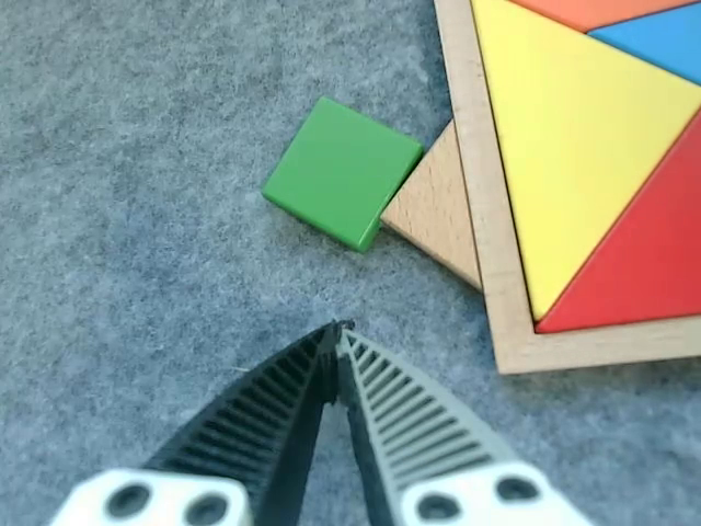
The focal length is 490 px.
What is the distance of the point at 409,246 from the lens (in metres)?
0.15

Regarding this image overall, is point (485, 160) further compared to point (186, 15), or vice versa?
point (186, 15)

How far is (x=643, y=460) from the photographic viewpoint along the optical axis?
0.402 feet

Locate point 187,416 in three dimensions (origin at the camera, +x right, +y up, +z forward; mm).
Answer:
(-51, -48, 156)

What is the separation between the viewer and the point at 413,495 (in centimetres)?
7.3

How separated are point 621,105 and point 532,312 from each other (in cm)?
5.8

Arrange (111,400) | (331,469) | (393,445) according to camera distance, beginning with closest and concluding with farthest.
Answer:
(393,445) < (331,469) < (111,400)

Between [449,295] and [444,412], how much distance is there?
5.3 cm

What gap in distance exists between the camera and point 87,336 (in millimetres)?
171

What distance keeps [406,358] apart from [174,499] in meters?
0.08

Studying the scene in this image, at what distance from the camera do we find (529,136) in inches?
5.21

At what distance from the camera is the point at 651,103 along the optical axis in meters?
0.12

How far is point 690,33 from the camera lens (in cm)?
12.4

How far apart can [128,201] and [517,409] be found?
0.474 ft

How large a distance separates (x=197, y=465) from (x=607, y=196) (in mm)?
111

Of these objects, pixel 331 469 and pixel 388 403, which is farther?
pixel 331 469

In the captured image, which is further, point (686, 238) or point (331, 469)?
point (331, 469)

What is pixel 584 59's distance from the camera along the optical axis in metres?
0.13

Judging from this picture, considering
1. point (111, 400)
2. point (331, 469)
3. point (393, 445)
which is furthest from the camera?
point (111, 400)

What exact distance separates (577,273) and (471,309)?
1.17 inches

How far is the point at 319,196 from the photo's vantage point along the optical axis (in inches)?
5.72

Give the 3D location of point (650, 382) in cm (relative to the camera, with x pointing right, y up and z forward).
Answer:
(7.6, -3.0, 12.5)

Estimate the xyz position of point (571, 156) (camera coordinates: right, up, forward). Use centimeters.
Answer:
(5.7, 2.8, 12.8)
